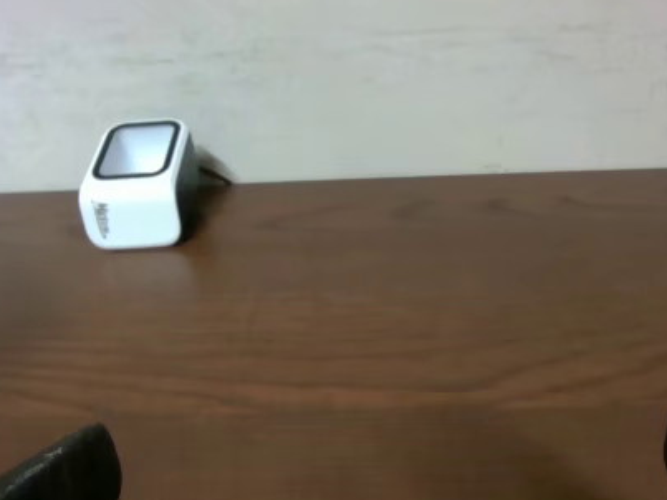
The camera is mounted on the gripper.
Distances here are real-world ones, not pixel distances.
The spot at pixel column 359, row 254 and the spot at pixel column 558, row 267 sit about 0.17 metres from each other.
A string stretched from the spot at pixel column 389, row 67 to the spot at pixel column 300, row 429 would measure 0.38 metres.
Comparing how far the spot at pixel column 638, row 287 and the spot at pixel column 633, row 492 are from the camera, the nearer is the spot at pixel column 633, row 492.
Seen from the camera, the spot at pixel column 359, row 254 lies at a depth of 0.47 metres.
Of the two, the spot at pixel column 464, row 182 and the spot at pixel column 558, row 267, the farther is the spot at pixel column 464, row 182.
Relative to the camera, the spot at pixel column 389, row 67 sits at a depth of 0.55 metres.
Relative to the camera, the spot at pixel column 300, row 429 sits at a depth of 0.30 metres.
